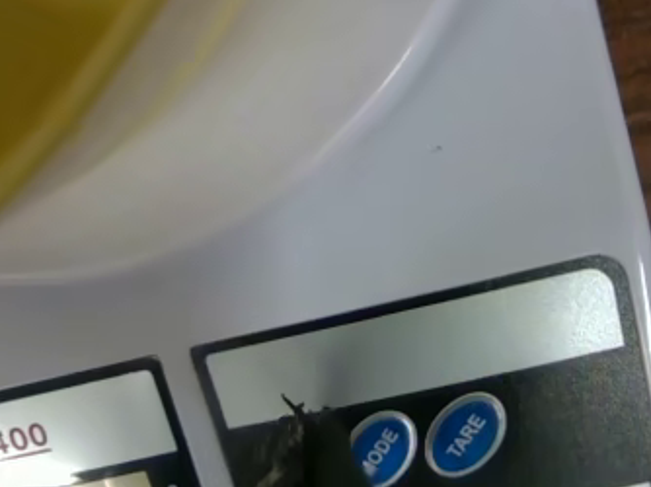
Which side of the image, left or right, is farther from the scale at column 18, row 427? Right
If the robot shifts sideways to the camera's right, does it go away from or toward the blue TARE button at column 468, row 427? Toward
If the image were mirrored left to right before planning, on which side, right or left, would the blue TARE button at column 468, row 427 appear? Left
